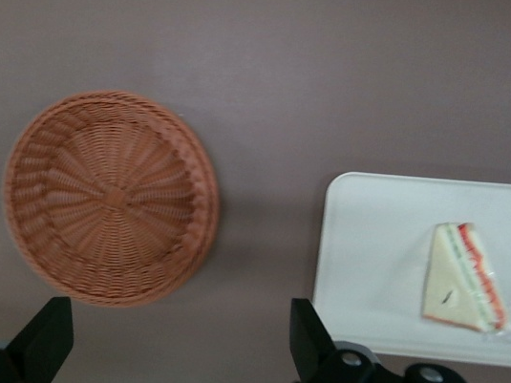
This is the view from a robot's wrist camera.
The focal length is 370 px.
longest side of the sandwich - 154mm
the round reddish-brown wicker basket located at (109, 198) distance from the sandwich located at (466, 277) - 523mm
